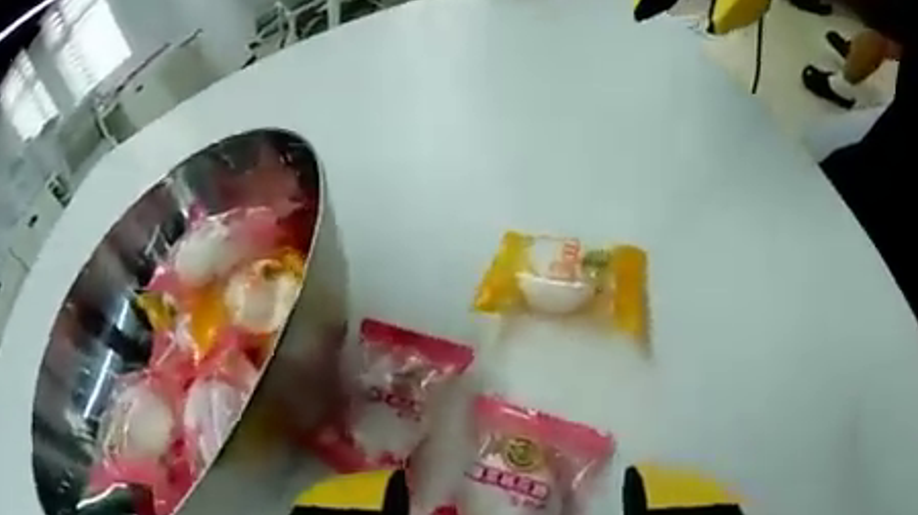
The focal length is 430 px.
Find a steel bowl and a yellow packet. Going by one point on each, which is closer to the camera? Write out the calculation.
Steel bowl: pixel (295, 399), depth ≈ 10.6 cm
Yellow packet: pixel (555, 276), depth ≈ 17.4 cm
Compare the depths: 10.6 < 17.4
Closer: steel bowl
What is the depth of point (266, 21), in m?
2.43
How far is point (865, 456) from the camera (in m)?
0.12
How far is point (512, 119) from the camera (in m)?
0.29
